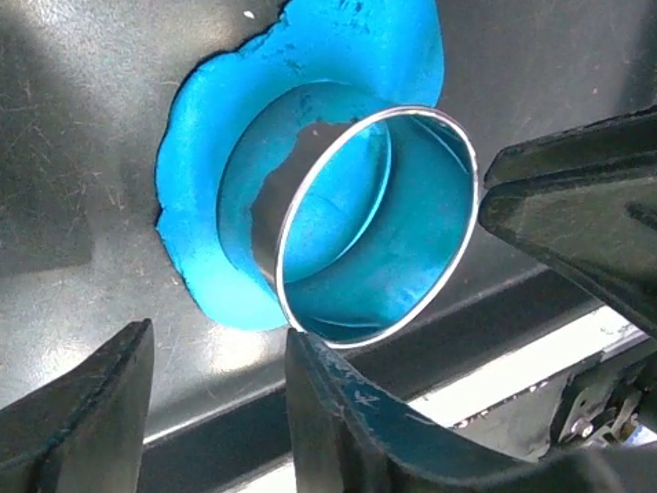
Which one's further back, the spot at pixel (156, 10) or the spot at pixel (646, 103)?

spot at pixel (646, 103)

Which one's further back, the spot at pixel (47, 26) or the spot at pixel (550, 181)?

spot at pixel (550, 181)

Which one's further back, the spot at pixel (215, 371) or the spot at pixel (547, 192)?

spot at pixel (215, 371)

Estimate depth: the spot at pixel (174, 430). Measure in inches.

8.1

